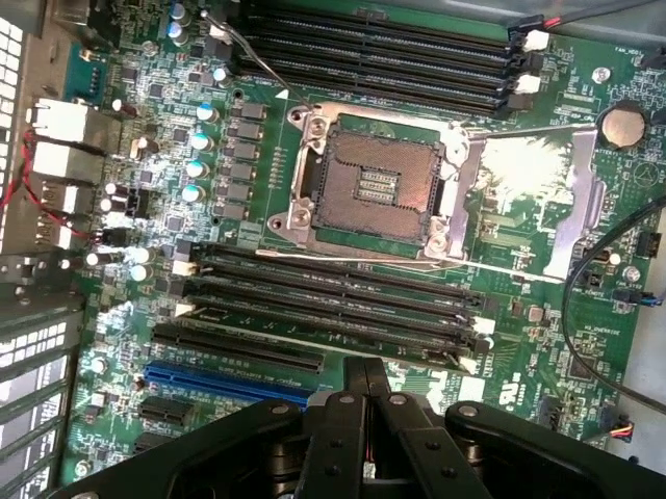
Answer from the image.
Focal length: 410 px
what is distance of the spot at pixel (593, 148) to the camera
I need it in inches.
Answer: about 5.9 in
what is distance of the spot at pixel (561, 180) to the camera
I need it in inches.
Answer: about 8.1 in
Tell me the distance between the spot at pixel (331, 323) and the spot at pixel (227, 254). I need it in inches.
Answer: about 2.5 in
